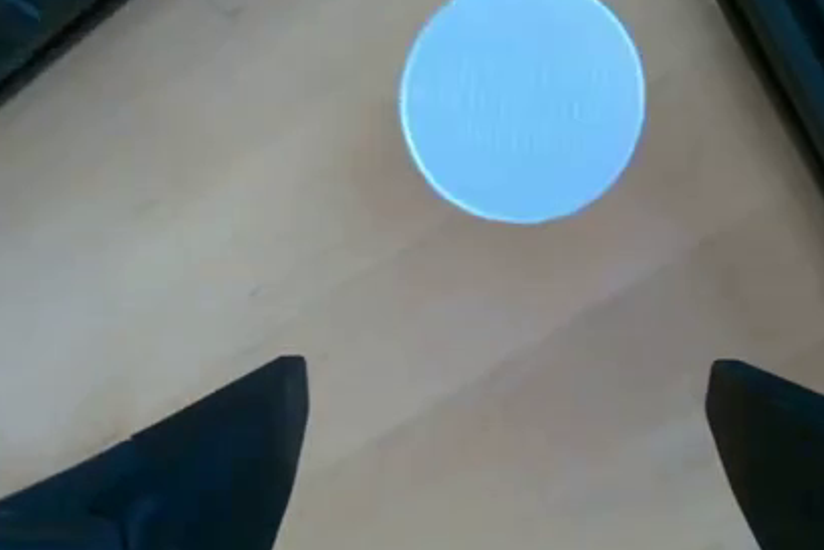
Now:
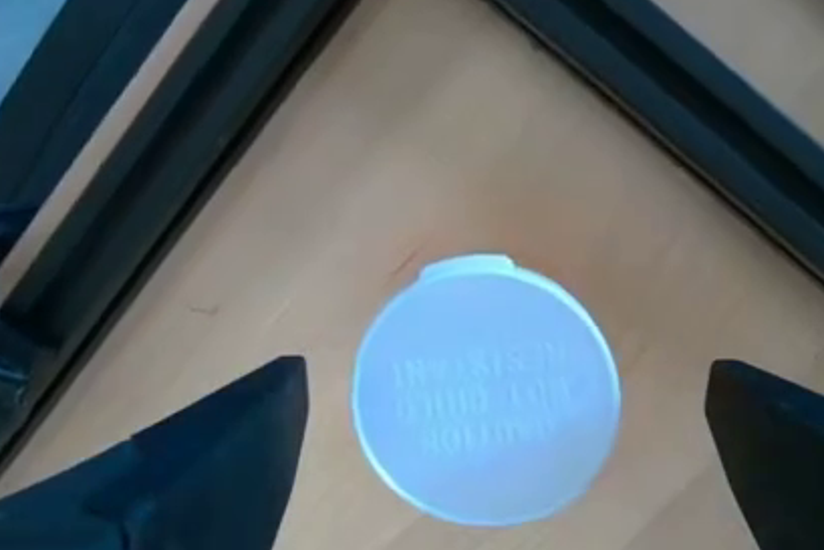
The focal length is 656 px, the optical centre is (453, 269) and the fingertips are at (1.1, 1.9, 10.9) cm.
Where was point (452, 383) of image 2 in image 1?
[501, 82]
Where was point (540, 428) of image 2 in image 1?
[562, 146]
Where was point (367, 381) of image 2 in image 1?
[422, 65]
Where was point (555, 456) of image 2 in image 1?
[570, 171]
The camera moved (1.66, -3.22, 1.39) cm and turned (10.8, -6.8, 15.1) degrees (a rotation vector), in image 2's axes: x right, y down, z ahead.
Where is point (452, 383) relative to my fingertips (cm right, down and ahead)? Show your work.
Match in image 1: (501, 82)
Lens distortion: small
Without the rotation = (501, 82) rotated by (-10.8, 6.8, -15.1) degrees = (543, 192)
Disparity in y = 192 - 383 = -191 px
Pixels from centre = 192 - 269 = -77 px
Depth = (focal length * move down - pixels from centre * move ahead) / disparity = (656 * (-3.22) - (-77) * 1.39) / (-191) = (-2112.32 - (-107.03)) / (-191) = -2005.29 / (-191) = 10.5 cm
Right of the camera = (x - centre x) * depth / focal length = (452 - 453) * 10.5 / 656 = 0.0 cm
Down from the camera = (y - centre y) * depth / focal length = (383 - 269) * 10.5 / 656 = 1.8 cm
Offset = (right, down, depth) - fingertips = (0.0, 1.8, 10.5) - (1.1, 1.9, 10.9) = (-1.1, -0.1, -0.4) cm
Between the fingers? yes
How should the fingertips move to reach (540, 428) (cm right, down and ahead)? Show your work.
Match in image 1: (562, 146)
Lens distortion: small
Without the rotation = (562, 146) rotated by (-10.8, 6.8, -15.1) degrees = (620, 234)
Disparity in y = 234 - 428 = -194 px
Pixels from centre = 234 - 269 = -35 px
Depth = (focal length * move down - pixels from centre * move ahead) / disparity = (656 * (-3.22) - (-35) * 1.39) / (-194) = (-2112.32 - (-48.65)) / (-194) = -2063.67 / (-194) = 10.6 cm
Right of the camera = (x - centre x) * depth / focal length = (540 - 453) * 10.6 / 656 = 1.4 cm
Down from the camera = (y - centre y) * depth / focal length = (428 - 269) * 10.6 / 656 = 2.6 cm
Offset = (right, down, depth) - fingertips = (1.4, 2.6, 10.6) - (1.1, 1.9, 10.9) = (0.3, 0.7, -0.3) cm
Between the fingers? yes
